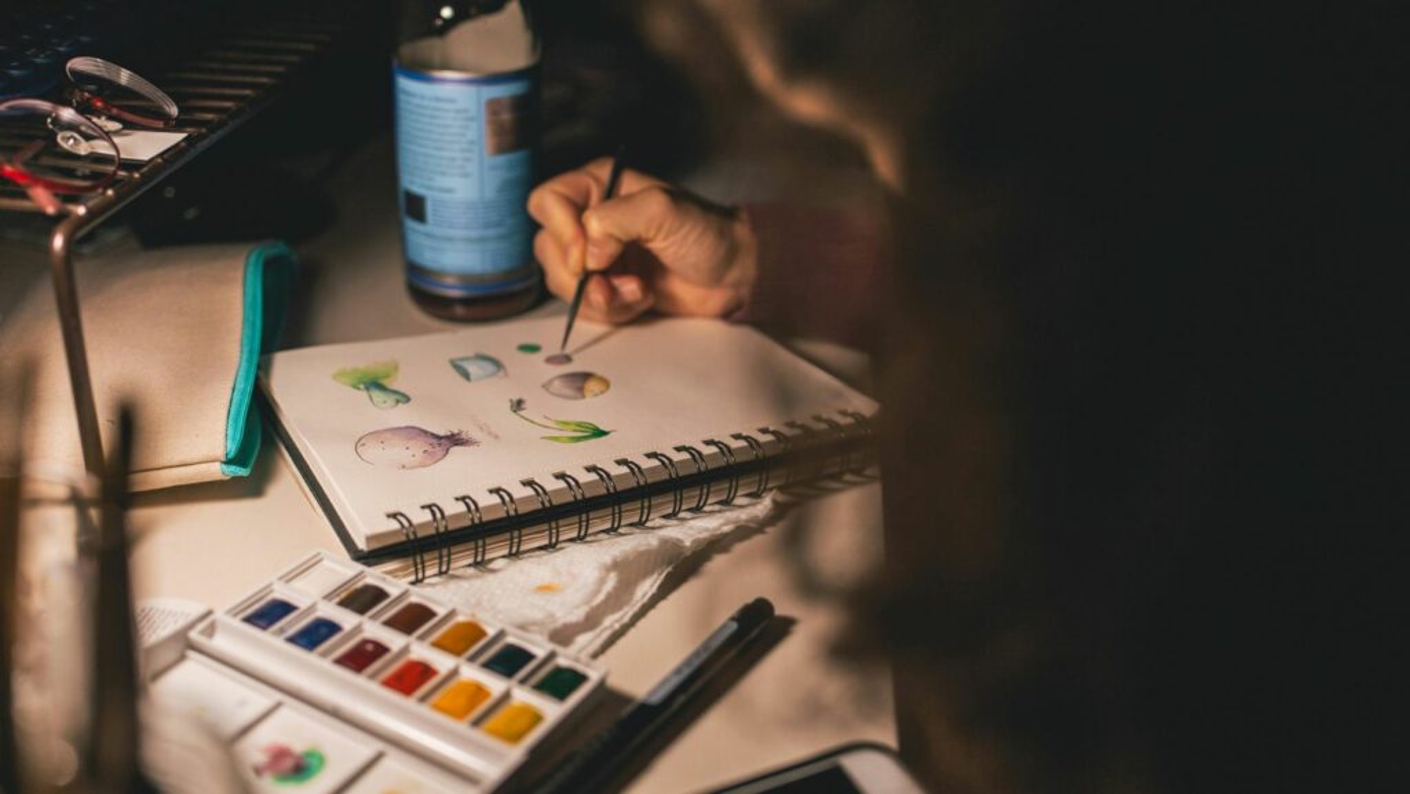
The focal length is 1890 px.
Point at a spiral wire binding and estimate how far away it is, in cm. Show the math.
Location: (640, 480)
Edges: (408, 545), (873, 435)
Apparent size = sqrt((873 - 408)^2 + (545 - 435)^2) = 478 px
True size: about 19.5 cm
Depth = focal length * true size / apparent size = 1890 * 19.5 / 478 = 77.1 cm
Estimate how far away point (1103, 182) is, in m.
0.499
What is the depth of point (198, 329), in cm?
82.3
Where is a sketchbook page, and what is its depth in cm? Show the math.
Location: (532, 410)
Edges: (291, 432), (866, 398)
Apparent size = sqrt((866 - 291)^2 + (432 - 398)^2) = 576 px
True size: about 24.9 cm
Depth = focal length * true size / apparent size = 1890 * 24.9 / 576 = 81.7 cm
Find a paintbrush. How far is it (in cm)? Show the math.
Location: (585, 271)
Edges: (562, 351), (624, 146)
Apparent size = sqrt((624 - 562)^2 + (351 - 146)^2) = 214 px
True size: about 10.7 cm
Depth = focal length * true size / apparent size = 1890 * 10.7 / 214 = 94.5 cm
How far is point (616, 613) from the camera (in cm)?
70.8
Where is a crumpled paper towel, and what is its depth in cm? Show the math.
Location: (599, 575)
Edges: (442, 599), (777, 516)
Apparent size = sqrt((777 - 442)^2 + (599 - 516)^2) = 345 px
True size: about 13.1 cm
Depth = focal length * true size / apparent size = 1890 * 13.1 / 345 = 71.8 cm
